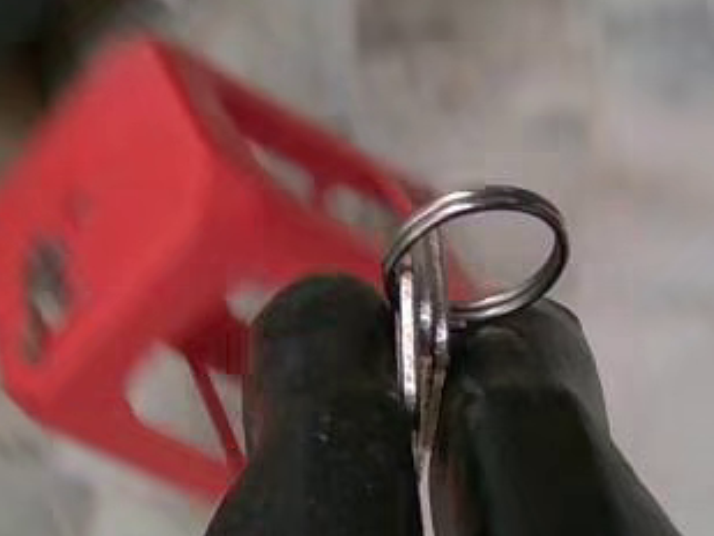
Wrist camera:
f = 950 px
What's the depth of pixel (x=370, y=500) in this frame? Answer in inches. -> Looks like 2.5 in.
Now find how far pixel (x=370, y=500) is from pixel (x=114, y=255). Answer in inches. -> About 27.2 in.
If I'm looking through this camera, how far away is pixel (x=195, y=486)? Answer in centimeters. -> That's 87.0 cm.
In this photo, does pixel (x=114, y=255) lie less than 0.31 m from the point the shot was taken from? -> nope
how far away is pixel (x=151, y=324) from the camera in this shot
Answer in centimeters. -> Looks like 70.9 cm.
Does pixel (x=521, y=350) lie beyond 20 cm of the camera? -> nope
